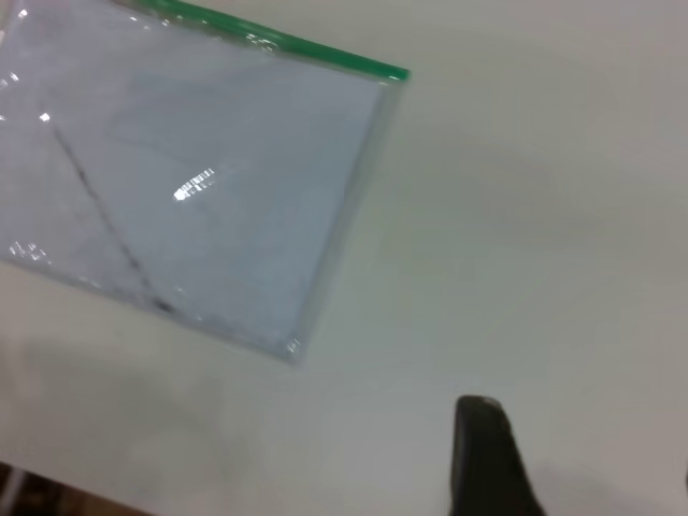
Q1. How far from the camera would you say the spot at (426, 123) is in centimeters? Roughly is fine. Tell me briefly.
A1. The depth is 48 cm.

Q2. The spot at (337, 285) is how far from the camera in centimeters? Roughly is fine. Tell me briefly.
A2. It's 45 cm away.

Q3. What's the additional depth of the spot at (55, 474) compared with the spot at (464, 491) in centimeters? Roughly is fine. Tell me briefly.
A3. The spot at (55, 474) is 34 cm farther back.

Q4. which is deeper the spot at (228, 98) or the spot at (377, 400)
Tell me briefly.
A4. Probably the spot at (228, 98).

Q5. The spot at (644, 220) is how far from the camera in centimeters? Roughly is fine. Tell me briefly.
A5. The depth is 44 cm.

